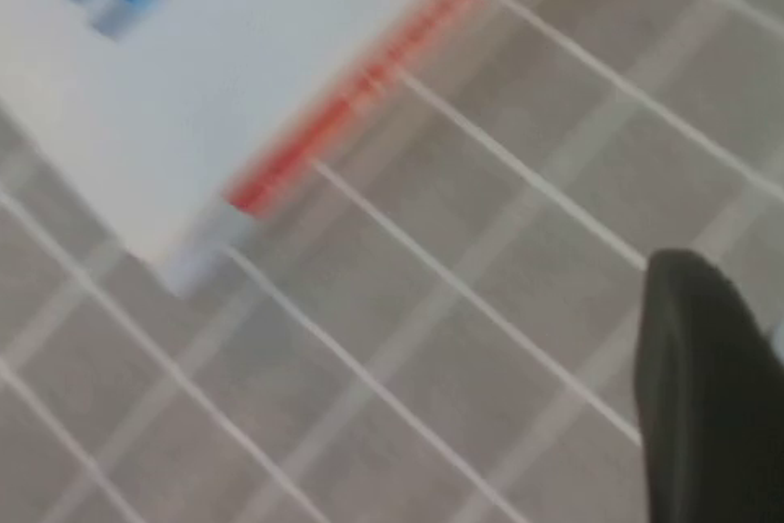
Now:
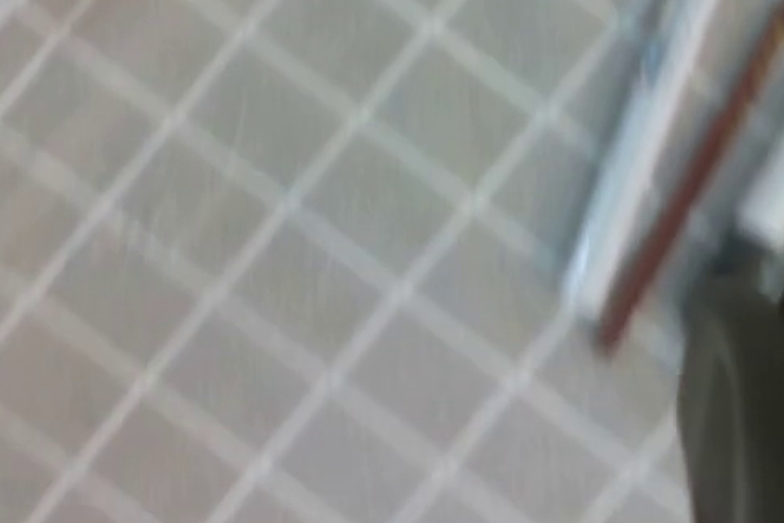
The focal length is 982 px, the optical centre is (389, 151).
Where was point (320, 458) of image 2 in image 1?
out of view
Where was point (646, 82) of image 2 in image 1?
out of view
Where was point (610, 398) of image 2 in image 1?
out of view
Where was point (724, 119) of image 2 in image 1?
out of view
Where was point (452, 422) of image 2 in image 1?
out of view
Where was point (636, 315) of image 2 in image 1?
out of view
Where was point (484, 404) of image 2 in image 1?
out of view
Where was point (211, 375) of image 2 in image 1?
out of view
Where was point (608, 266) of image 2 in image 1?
out of view
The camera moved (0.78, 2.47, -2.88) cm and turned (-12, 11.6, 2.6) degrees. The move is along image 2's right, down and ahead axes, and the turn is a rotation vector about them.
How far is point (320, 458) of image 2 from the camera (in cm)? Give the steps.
In image 1: out of view, so can't triangulate
Depth by eye ~ 33.1 cm
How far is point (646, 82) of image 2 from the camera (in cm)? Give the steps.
In image 1: out of view, so can't triangulate
Depth by eye ~ 32.4 cm
